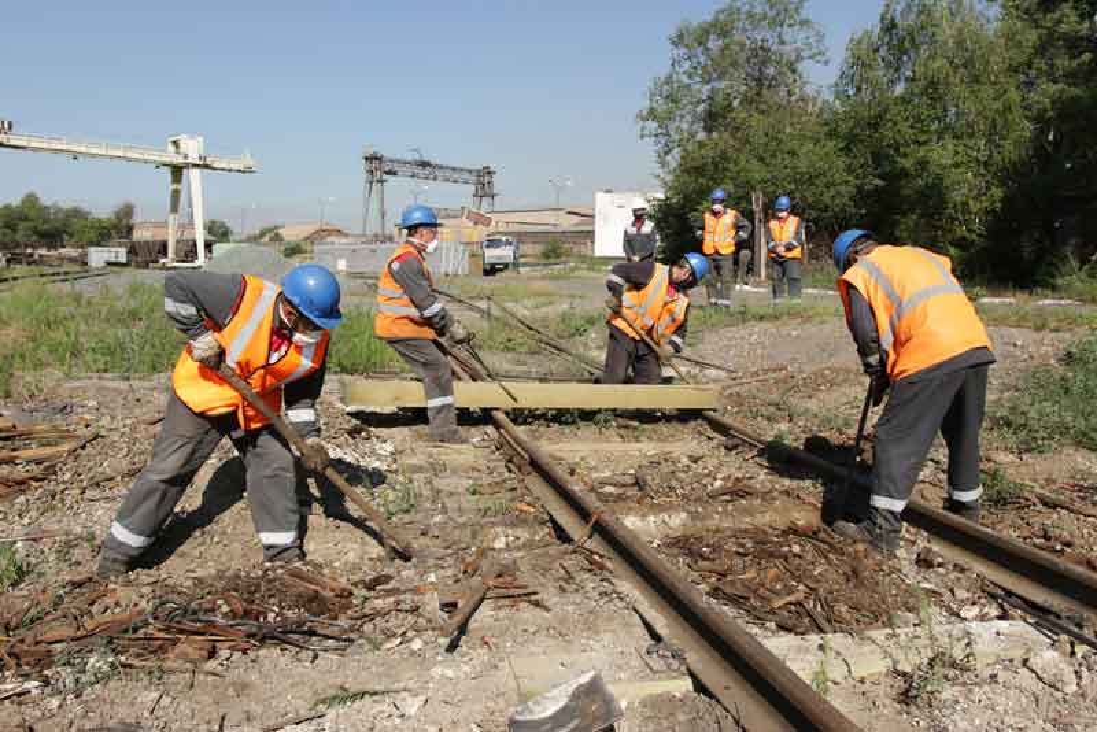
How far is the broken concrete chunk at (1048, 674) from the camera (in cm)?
319.5
